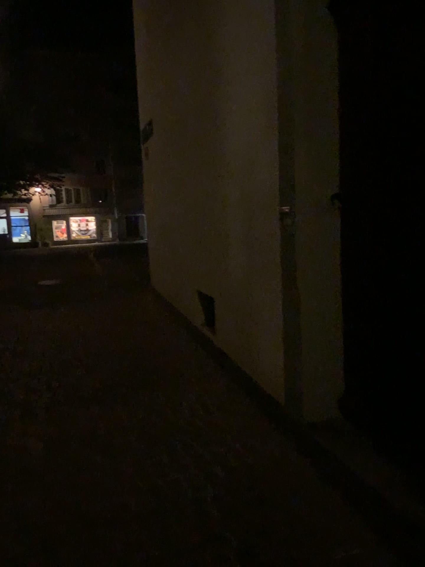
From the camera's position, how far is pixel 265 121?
9.28ft

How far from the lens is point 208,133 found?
404 centimetres

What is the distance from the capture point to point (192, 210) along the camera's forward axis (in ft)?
15.3

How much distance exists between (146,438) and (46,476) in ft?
2.04

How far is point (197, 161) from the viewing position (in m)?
4.41

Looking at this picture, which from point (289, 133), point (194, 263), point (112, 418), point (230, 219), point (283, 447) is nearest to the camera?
point (289, 133)

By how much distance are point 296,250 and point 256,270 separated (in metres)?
0.61

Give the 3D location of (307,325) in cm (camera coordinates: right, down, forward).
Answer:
(55, 28, 272)

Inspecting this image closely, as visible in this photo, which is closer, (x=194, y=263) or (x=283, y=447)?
(x=283, y=447)

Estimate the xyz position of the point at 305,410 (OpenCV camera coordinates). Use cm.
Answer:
(55, 78, 278)

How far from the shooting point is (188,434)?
9.85ft

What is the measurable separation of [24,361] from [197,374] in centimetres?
182

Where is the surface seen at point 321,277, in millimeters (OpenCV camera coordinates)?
(620, -2, 2668)

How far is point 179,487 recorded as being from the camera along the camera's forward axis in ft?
8.07

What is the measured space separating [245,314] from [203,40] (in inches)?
90.6

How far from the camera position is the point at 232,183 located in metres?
3.56

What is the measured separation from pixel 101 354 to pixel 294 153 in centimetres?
296

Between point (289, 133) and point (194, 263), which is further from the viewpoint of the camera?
point (194, 263)

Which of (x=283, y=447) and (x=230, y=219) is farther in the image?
(x=230, y=219)

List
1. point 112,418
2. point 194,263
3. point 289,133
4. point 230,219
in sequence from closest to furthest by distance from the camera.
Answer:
point 289,133 < point 112,418 < point 230,219 < point 194,263

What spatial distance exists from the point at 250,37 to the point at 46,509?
2.91 metres

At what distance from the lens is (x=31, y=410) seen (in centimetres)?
348

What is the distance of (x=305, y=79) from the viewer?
97.5 inches
